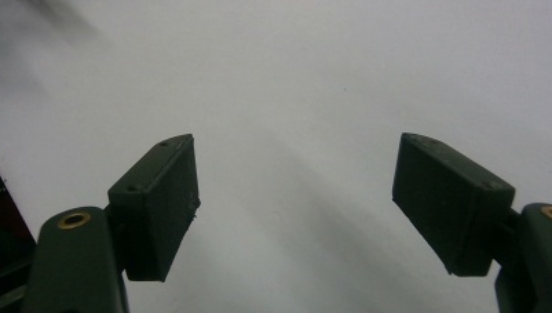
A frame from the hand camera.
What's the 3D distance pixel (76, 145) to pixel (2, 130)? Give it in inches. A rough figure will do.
3 inches
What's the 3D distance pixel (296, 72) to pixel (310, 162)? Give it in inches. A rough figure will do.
3 inches
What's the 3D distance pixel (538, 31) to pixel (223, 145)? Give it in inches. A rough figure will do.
8 inches
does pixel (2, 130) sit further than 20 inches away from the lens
No
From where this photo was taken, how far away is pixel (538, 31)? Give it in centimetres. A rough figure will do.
18 centimetres
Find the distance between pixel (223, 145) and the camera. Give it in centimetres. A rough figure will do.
18 centimetres
